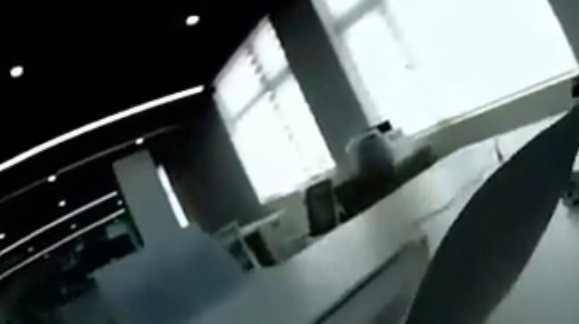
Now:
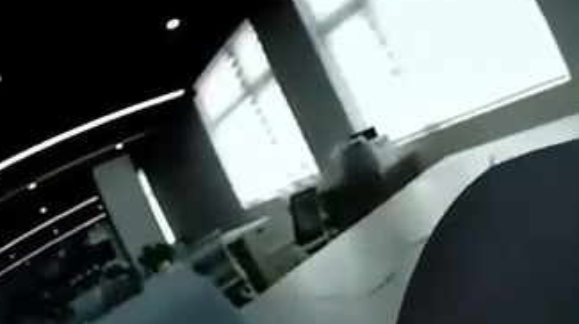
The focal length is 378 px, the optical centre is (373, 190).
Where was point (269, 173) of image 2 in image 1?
[287, 169]
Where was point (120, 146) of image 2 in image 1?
[140, 142]
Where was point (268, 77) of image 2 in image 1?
[286, 73]
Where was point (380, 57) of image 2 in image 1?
[395, 53]
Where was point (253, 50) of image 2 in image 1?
[272, 47]
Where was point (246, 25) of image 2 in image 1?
[265, 22]
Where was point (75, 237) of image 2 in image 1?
[94, 232]
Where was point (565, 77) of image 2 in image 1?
[575, 71]
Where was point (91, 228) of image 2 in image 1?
[110, 223]
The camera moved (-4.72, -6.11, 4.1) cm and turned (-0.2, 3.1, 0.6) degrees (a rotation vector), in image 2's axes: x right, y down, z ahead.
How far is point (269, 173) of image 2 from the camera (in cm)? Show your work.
In image 1: (287, 169)
Lens distortion: small
With the camera's turn undone = (287, 169) rotated by (0.2, -3.1, -0.6) degrees = (265, 168)
Disparity in y = 168 - 173 = -5 px, too small to triangulate
Depth by eye ~ 402.9 cm
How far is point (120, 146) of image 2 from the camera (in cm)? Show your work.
In image 1: (140, 142)
Lens distortion: too large to triangulate
Depth by eye ~ 452.1 cm
